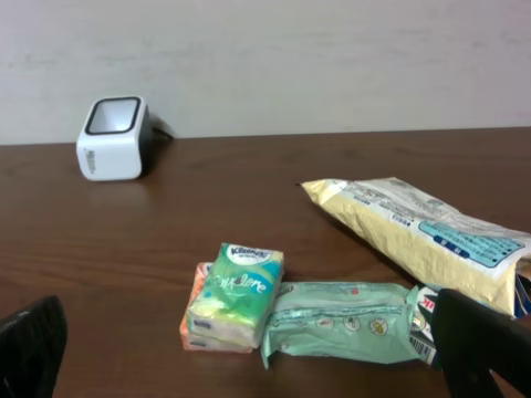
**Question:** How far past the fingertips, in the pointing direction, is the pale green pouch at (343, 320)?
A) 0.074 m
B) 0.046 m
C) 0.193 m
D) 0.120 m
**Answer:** D

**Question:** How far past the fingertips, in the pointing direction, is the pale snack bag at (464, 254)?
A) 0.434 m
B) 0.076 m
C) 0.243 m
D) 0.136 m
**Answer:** D

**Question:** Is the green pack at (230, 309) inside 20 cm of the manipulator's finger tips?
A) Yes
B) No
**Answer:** A

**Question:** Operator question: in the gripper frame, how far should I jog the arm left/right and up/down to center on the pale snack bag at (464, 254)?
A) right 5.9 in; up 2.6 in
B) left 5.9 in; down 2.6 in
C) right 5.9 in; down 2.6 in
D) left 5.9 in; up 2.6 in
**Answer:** C

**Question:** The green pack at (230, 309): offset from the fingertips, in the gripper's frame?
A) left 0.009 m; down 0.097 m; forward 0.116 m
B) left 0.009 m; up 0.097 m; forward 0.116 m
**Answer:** A

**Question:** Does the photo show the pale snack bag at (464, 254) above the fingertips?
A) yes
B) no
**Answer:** A

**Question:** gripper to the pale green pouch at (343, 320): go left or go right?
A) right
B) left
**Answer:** A

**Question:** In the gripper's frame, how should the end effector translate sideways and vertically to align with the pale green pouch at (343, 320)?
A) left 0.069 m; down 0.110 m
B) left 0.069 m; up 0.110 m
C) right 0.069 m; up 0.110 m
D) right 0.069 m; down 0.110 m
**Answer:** D

